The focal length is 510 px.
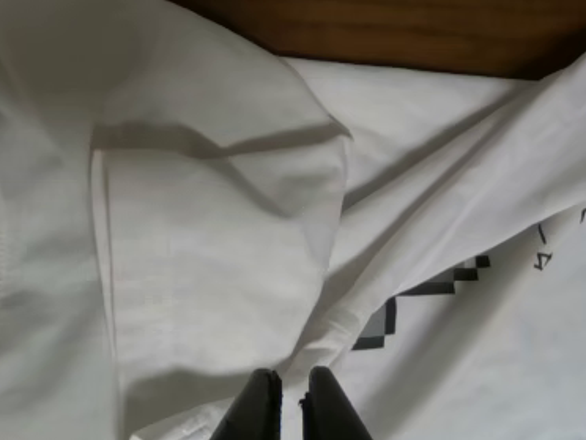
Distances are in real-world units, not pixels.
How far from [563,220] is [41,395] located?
10.37 inches

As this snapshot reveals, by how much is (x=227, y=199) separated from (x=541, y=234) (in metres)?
0.172

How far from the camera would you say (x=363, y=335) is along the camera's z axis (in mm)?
239

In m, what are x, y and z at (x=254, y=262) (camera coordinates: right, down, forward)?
(-0.016, 0.017, 0.206)

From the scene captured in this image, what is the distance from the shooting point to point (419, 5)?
0.246 m

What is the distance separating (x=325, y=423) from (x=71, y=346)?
6.09 inches

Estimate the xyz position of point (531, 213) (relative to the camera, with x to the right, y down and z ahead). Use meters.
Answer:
(0.121, -0.003, 0.261)

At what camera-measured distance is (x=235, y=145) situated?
0.213 m

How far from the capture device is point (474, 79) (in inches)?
10.03

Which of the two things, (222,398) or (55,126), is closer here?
(55,126)

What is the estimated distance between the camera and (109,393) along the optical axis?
201 mm

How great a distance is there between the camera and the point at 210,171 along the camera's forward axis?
201 mm

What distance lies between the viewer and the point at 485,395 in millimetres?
265

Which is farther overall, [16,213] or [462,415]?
[462,415]

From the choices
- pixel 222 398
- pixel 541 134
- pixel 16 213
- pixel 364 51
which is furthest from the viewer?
pixel 541 134

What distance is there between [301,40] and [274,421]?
180 mm

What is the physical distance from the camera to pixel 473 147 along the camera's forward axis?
0.252 metres

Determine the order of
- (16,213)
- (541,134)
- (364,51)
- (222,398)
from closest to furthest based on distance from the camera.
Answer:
(16,213) < (222,398) < (364,51) < (541,134)

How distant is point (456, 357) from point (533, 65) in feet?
0.515

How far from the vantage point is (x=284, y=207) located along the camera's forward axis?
0.213 m

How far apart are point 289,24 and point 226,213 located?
0.295 ft

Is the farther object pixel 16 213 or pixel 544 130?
pixel 544 130

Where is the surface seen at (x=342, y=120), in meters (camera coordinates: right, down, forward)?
(0.022, -0.045, 0.231)
